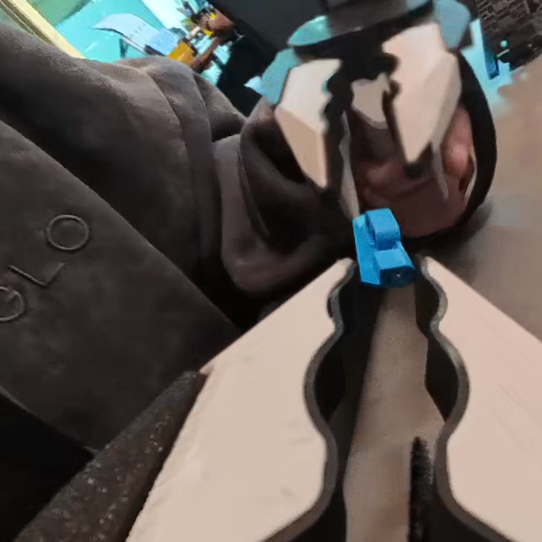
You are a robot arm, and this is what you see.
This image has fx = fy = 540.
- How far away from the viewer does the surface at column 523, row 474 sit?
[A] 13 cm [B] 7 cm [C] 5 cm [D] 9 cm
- [B]
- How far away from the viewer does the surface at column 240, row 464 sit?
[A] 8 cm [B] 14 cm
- [A]
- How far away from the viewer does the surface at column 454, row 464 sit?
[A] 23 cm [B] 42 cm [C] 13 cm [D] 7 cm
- [D]
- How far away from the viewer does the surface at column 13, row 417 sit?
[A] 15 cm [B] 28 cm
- [B]
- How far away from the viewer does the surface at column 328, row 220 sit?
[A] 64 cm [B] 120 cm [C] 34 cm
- [C]
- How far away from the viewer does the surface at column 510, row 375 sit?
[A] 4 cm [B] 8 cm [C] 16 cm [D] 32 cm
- [B]
